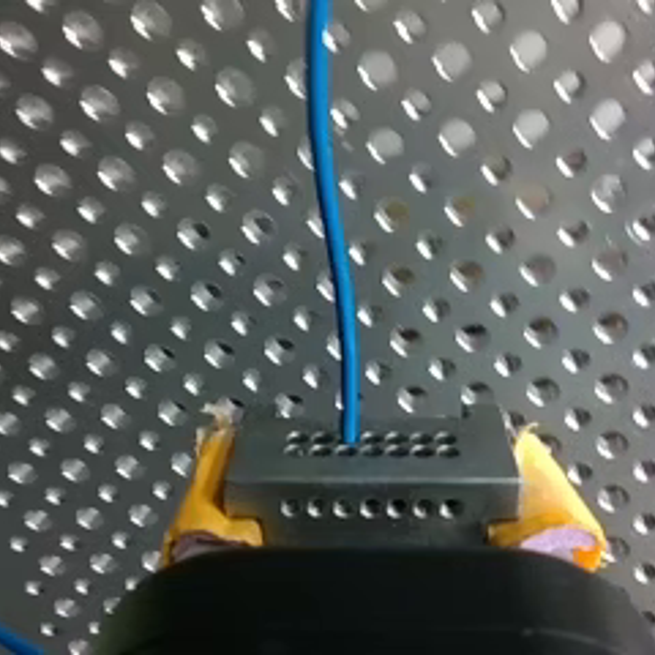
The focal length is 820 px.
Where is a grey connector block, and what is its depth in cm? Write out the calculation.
Pixel: (413, 487)
Edges: (227, 479), (516, 476)
Size in pixels = sqrt((516 - 227)^2 + (479 - 476)^2) = 289 px
True size: about 4.1 cm
Distance = focal length * true size / size in pixels = 820 * 4.1 / 289 = 11.6 cm
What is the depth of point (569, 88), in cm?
22.0
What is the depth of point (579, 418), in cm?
25.8
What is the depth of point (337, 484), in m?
0.115
